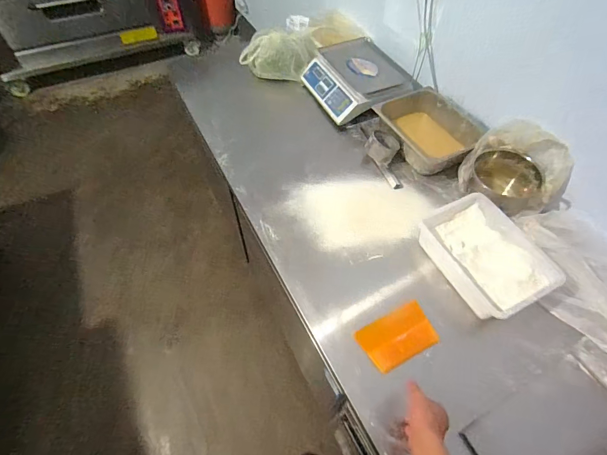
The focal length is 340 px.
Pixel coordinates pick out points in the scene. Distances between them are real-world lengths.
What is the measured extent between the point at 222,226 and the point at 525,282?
57.66 inches

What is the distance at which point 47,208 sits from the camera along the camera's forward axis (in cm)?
193.5

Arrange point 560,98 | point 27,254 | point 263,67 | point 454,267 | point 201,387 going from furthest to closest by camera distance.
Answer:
point 27,254, point 201,387, point 263,67, point 560,98, point 454,267

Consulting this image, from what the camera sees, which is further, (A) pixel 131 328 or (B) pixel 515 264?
(A) pixel 131 328

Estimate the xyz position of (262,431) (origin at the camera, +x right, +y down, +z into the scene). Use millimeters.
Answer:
(-171, 850, 1427)

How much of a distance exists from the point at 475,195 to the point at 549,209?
0.213 meters

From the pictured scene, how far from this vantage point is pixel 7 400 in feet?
4.659

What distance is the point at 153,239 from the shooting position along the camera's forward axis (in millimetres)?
2008

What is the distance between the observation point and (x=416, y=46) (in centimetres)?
124.4

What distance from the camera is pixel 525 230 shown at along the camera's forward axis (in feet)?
3.120

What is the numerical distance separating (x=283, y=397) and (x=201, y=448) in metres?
0.377

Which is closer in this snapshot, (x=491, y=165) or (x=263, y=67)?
(x=491, y=165)

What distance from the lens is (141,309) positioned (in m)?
1.725

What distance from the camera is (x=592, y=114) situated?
96.6cm

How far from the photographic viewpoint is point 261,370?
1543 mm

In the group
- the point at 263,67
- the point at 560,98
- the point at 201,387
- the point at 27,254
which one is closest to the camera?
the point at 560,98

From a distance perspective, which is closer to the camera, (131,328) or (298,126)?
(298,126)

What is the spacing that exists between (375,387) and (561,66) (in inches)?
41.17

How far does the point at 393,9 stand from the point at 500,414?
1390mm

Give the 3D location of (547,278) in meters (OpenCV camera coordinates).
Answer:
(0.606, 0.126, 0.834)

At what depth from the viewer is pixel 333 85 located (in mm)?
1292

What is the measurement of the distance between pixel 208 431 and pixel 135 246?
1.087 m

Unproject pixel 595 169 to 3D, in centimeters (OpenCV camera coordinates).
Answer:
(86.0, -17.3, 98.7)
